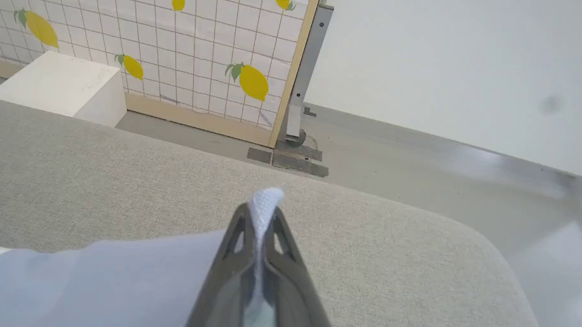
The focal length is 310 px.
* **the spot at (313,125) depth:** 1.14 m
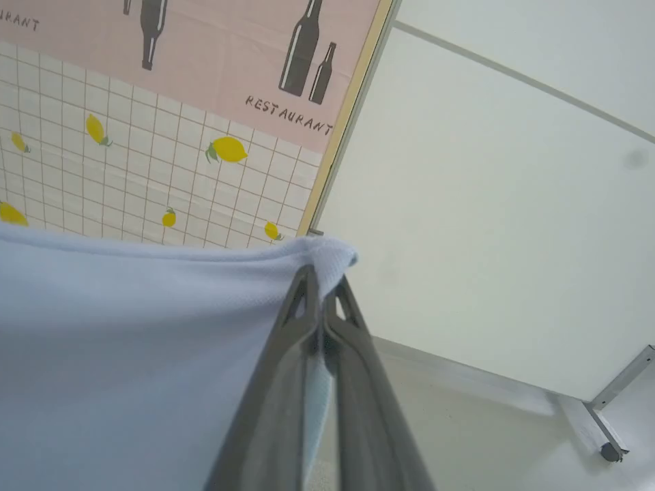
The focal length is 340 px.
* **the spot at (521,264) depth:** 0.96 m
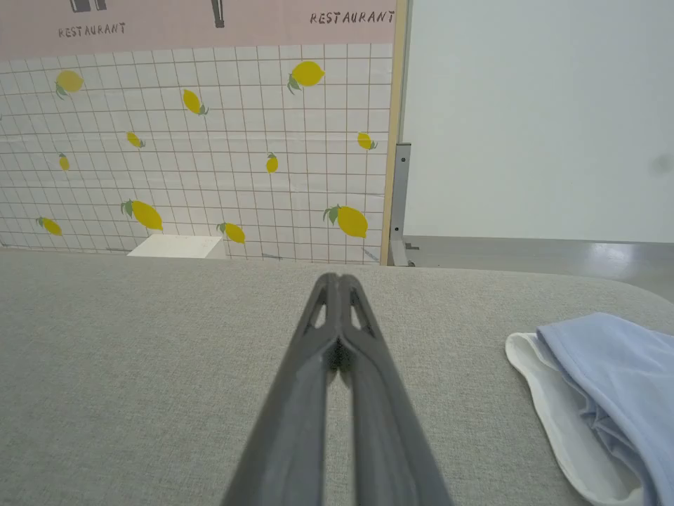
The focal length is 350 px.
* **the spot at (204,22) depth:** 0.74 m
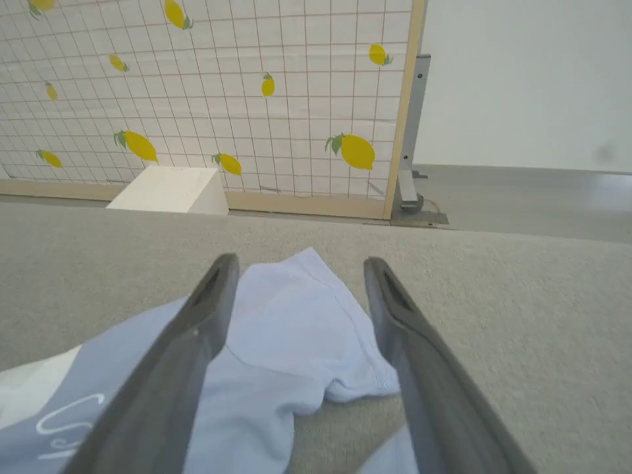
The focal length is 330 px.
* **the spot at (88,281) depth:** 0.28 m
